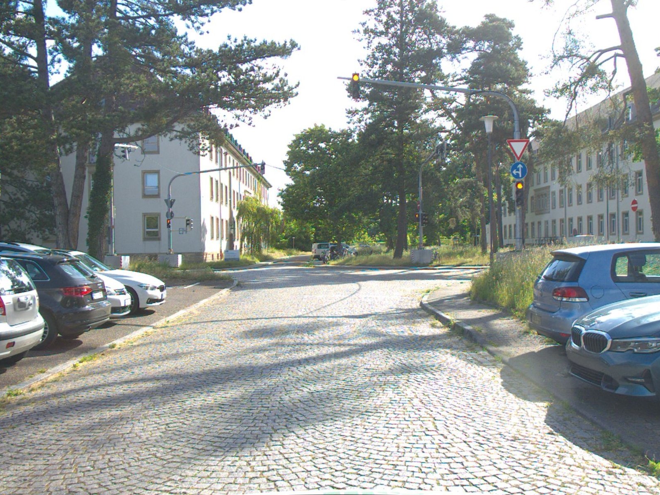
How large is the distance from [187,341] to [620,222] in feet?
208

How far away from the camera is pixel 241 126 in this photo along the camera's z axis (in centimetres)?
2546

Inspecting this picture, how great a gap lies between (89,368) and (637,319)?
7013 mm

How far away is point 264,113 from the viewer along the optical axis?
1158 inches

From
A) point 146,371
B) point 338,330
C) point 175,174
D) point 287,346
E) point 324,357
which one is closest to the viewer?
point 146,371

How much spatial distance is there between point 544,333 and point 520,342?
97cm

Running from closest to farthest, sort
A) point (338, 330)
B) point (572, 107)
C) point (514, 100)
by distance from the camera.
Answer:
point (338, 330) < point (572, 107) < point (514, 100)

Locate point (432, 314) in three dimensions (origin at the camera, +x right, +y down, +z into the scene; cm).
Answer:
(230, 144, 1484)

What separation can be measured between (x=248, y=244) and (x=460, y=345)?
65729 millimetres

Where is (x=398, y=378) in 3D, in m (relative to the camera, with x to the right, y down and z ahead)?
(0.79, 1.44, 7.69)

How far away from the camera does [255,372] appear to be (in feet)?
27.3

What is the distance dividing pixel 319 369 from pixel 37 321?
375 centimetres

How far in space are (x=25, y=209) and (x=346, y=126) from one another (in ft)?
82.5

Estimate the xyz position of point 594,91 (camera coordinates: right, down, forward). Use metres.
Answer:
(10.02, -5.64, 25.04)

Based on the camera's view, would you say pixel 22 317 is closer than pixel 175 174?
Yes

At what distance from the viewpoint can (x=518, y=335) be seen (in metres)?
10.8

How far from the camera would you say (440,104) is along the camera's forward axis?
4747 cm

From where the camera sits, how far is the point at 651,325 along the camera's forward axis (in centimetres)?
600

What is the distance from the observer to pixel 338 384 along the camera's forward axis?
758 centimetres

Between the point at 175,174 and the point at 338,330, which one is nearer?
the point at 338,330

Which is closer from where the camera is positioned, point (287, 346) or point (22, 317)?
point (22, 317)

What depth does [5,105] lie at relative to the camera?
896 inches

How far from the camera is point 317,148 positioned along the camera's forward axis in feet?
215
